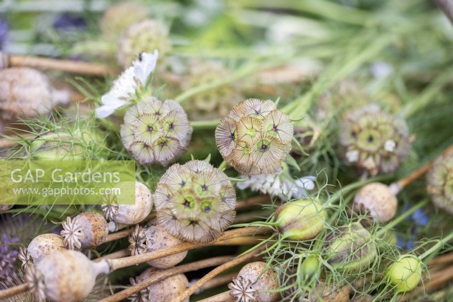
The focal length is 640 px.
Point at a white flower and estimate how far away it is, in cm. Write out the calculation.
Location: (278, 185)
Edges: (236, 182), (314, 187)
Size in pixels = √((314 − 236)² + (187 − 182)²) = 78 px
Real size ≈ 3.7 cm
Depth = focal length × real size / size in pixels = 640 × 3.7 / 78 = 30.4 cm
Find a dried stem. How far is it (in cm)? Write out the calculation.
Location: (217, 272)
Edges: (175, 300), (263, 246)
Size in pixels = √((263 − 175)² + (300 − 246)²) = 103 px
Real size ≈ 4.5 cm
Depth = focal length × real size / size in pixels = 640 × 4.5 / 103 = 28.0 cm
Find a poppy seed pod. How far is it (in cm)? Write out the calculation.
Location: (64, 276)
Edges: (28, 283), (109, 267)
Size in pixels = √((109 − 28)² + (283 − 267)²) = 83 px
Real size ≈ 3.2 cm
Depth = focal length × real size / size in pixels = 640 × 3.2 / 83 = 24.7 cm
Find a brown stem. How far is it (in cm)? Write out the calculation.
Location: (180, 248)
Edges: (110, 265), (266, 228)
Size in pixels = √((266 − 110)² + (265 − 228)²) = 160 px
Real size ≈ 6.9 cm
Depth = focal length × real size / size in pixels = 640 × 6.9 / 160 = 27.6 cm
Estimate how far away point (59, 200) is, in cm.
28.9
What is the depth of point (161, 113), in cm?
28.8
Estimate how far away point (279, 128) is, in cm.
27.4
